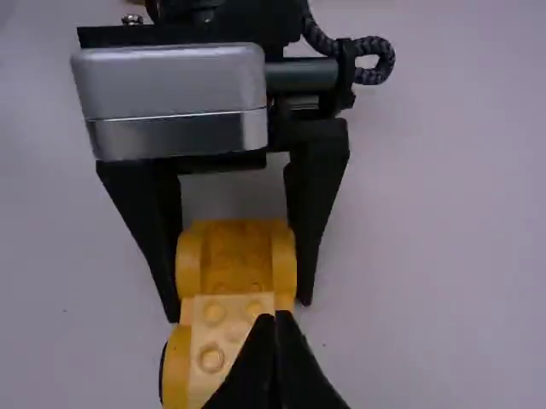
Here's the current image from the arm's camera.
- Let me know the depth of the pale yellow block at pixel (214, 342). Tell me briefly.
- Approximately 133 mm.
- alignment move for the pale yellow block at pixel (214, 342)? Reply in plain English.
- 25 mm left and 33 mm down in the end effector's frame.
